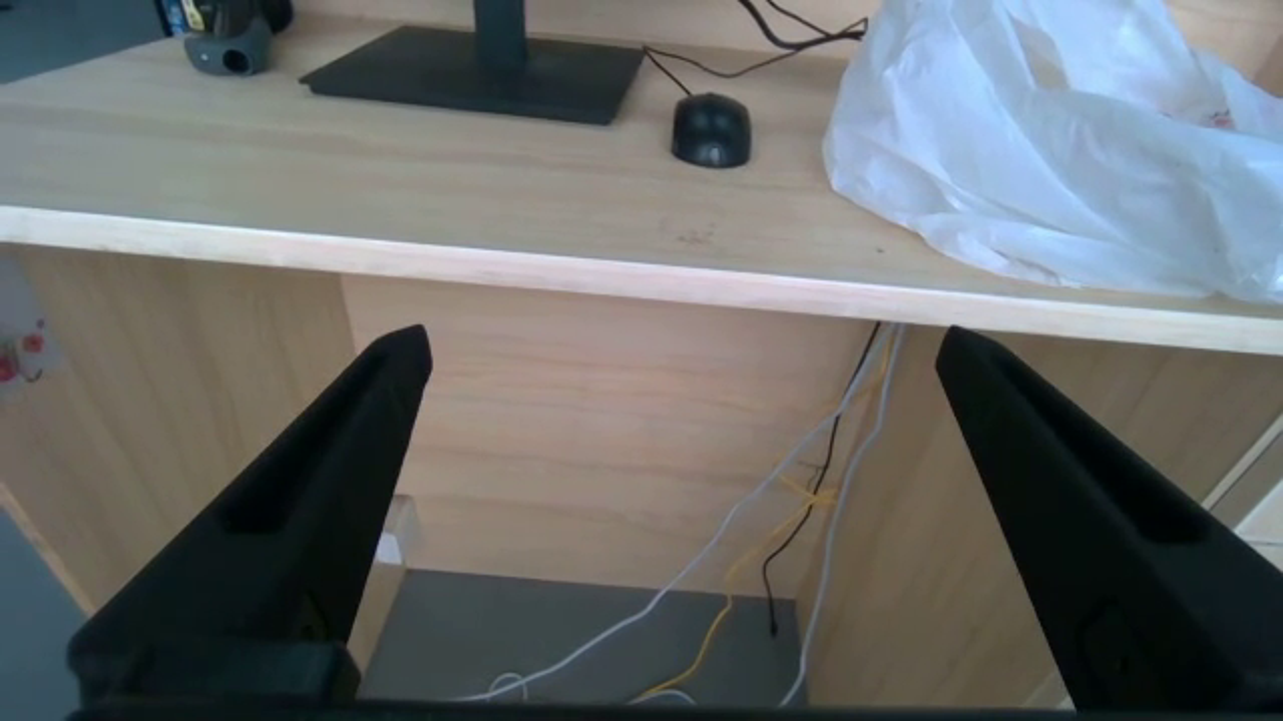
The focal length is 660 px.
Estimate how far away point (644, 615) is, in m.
1.093
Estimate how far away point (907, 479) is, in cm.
75.6
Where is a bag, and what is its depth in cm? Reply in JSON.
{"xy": [1057, 141], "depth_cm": 28.1}
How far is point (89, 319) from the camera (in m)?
0.465
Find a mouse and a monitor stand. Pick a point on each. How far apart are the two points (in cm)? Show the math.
Mouse: at (710, 119), depth: about 39.5 cm
Monitor stand: at (488, 71), depth: about 48.7 cm
Difference in the image plane: about 17.2 cm
Depth difference = 48.7 - 39.5 = 9.2 cm
Total distance = sqrt(difference in the image plane^2 + depth difference^2) = sqrt(17.2^2 + 9.2^2) = 19.5 cm
